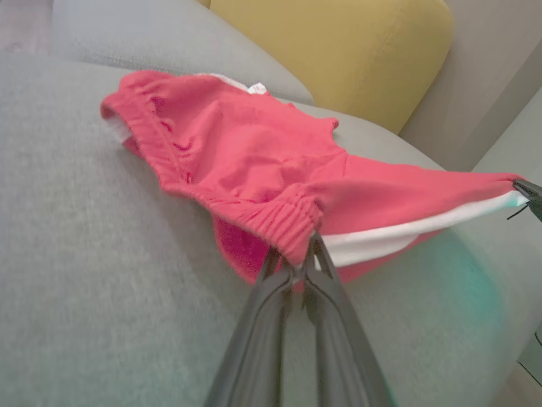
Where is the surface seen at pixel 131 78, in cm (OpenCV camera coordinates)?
(-11.6, -10.4, 24.3)

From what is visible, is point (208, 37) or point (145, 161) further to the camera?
point (208, 37)

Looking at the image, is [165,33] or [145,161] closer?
[145,161]

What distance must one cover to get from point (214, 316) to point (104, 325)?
49 mm

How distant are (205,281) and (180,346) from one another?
0.120 ft

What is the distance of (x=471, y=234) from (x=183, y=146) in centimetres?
37.0

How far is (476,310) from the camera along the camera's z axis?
238 mm

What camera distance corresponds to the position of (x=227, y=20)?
1183 mm

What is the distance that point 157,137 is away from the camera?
202mm

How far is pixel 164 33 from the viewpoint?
0.630 metres

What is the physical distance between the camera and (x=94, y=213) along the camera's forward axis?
16.4cm

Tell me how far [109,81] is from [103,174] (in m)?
0.163

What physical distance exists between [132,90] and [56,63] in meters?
0.135

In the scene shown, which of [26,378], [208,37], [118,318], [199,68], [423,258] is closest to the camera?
[26,378]

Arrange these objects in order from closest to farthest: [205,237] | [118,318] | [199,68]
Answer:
1. [118,318]
2. [205,237]
3. [199,68]

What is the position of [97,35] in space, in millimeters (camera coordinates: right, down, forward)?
(-310, -300, 519)

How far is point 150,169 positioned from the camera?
207 millimetres

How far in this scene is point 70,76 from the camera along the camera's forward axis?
280 millimetres

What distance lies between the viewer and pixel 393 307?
202 mm

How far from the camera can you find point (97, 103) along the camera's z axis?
25.4 centimetres

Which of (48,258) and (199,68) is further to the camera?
(199,68)

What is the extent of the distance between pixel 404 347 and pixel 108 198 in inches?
8.64

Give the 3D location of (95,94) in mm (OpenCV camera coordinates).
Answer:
(-159, -99, 266)
